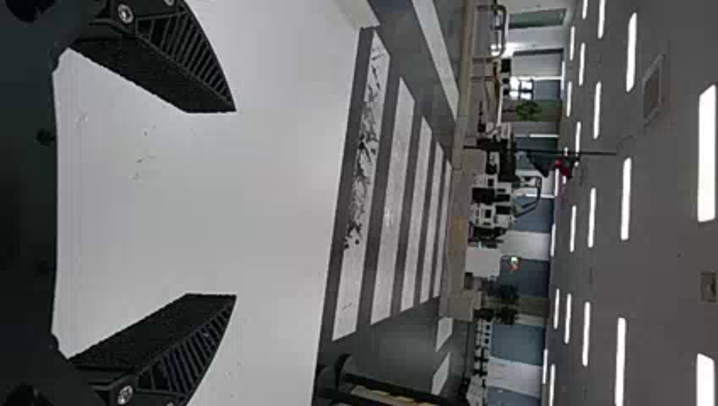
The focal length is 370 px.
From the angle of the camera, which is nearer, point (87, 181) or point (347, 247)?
point (87, 181)

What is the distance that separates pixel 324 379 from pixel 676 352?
11.980 feet

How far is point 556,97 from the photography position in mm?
13255

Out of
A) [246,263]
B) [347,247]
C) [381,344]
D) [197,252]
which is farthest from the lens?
[381,344]

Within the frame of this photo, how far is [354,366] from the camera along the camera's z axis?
2846 millimetres

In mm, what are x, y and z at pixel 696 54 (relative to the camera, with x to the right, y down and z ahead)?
(3425, -1515, 3774)

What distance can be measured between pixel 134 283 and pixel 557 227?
14162 millimetres

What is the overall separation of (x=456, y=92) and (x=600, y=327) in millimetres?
4889

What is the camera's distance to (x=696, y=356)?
3.284 meters

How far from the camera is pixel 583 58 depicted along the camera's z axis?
32.894 feet

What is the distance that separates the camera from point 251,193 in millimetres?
451

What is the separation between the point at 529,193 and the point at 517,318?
4.744 metres

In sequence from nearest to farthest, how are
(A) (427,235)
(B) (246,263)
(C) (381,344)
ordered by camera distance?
1. (B) (246,263)
2. (C) (381,344)
3. (A) (427,235)

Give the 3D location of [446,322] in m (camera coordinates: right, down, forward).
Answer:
(1.609, 2.394, 7.260)

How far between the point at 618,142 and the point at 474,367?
10.326 m

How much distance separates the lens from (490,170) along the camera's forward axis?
896.0 centimetres

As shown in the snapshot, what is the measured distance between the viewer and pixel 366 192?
111.86 inches

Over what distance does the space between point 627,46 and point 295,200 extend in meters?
7.726

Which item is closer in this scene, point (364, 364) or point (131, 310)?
point (131, 310)

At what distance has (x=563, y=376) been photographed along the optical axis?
9.386 m

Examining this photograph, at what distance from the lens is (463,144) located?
666.9cm

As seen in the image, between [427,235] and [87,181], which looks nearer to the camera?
[87,181]

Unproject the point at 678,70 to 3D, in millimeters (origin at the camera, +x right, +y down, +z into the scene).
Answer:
(3580, -1503, 4170)
